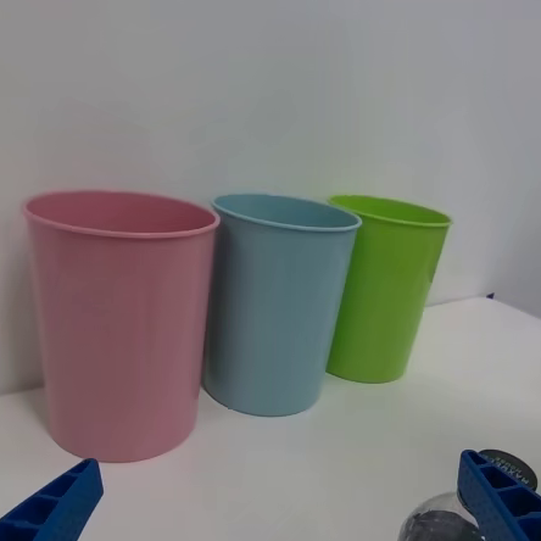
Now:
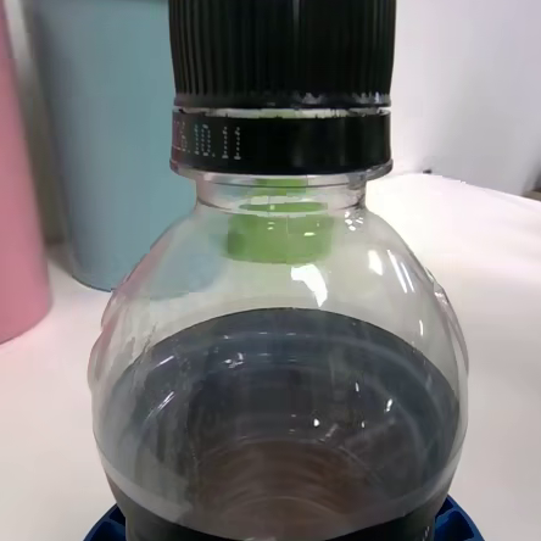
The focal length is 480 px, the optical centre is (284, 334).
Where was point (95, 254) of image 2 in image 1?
[232, 383]
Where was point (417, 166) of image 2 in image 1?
[481, 290]
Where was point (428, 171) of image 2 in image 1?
[490, 295]
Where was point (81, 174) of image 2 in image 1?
[235, 330]
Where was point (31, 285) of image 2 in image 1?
[191, 410]
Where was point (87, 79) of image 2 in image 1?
[255, 275]
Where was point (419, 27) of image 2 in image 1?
[494, 189]
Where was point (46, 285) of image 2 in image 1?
[197, 406]
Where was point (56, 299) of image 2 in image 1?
[198, 413]
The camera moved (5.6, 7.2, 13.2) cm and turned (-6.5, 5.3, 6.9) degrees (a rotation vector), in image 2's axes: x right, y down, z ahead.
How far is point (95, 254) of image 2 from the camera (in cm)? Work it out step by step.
Match in image 1: (232, 383)
Lens distortion: small
Corrected for the turn = (232, 383) rotated by (6.5, -5.3, -6.9) degrees = (190, 337)
Disparity in x = 190 − 95 = 95 px
Pixels from centre = 190 − 284 = -94 px
Depth = (focal length × move right − pixels from centre × move ahead) ÷ disparity = (480 × 5.6 − (-94) × 13.2) ÷ 95 = (2688 − (-1240.8)) ÷ 95 = 3928.8 ÷ 95 = 41.4 cm
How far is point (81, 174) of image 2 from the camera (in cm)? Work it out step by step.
Match in image 1: (235, 330)
Lens distortion: small
Corrected for the turn = (235, 330) rotated by (6.5, -5.3, -6.9) degrees = (186, 284)
Disparity in y = 284 − 174 = 110 px
Pixels from centre = 284 − 334 = -50 px
Depth = (focal length × move down − pixels from centre × move ahead) ÷ disparity = (480 × 7.2 − (-50) × 13.2) ÷ 110 = (3456 − (-660)) ÷ 110 = 4116 ÷ 110 = 37.4 cm
